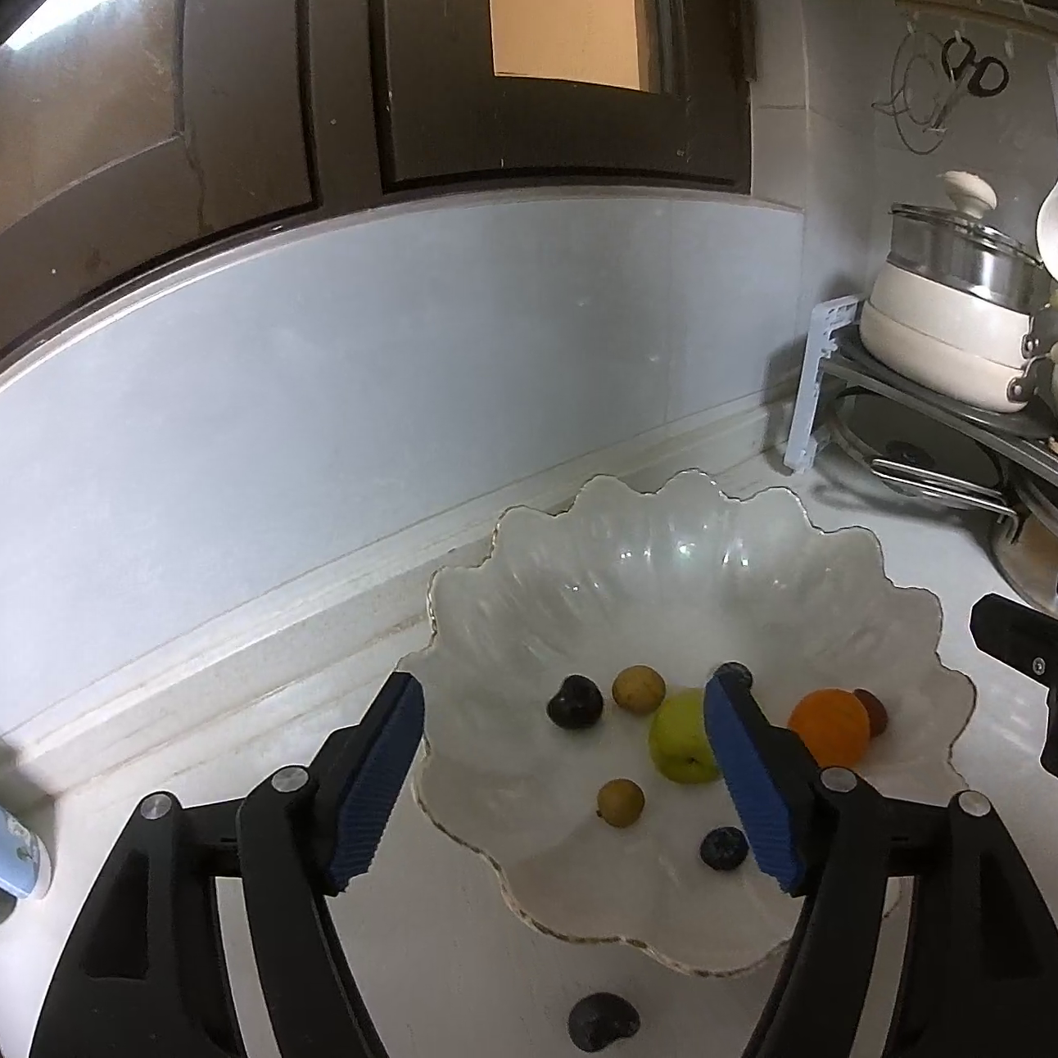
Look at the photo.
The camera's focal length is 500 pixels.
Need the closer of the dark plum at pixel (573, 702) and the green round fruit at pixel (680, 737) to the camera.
the green round fruit
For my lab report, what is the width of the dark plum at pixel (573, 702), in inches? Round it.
1 inch
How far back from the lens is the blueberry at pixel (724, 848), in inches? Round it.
7 inches
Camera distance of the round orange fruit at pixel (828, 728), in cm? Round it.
21 centimetres
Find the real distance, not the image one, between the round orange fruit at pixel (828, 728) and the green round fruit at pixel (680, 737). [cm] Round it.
8 centimetres
